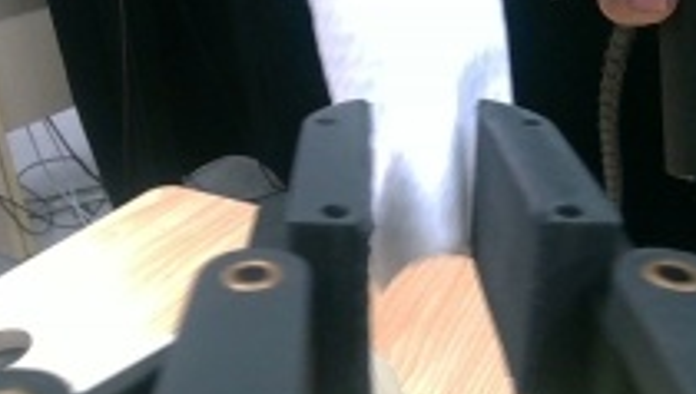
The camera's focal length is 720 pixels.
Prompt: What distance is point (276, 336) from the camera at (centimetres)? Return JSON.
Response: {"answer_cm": 6.3}

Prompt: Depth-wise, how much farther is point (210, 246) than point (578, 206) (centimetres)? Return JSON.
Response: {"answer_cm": 54.6}

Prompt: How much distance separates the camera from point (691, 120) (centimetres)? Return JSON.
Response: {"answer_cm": 19.2}

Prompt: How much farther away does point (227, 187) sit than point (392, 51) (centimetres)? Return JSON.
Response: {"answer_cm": 152.5}

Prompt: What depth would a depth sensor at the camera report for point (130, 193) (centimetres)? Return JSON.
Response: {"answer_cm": 163.3}

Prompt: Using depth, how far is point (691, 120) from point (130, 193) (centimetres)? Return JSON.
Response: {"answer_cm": 155.4}

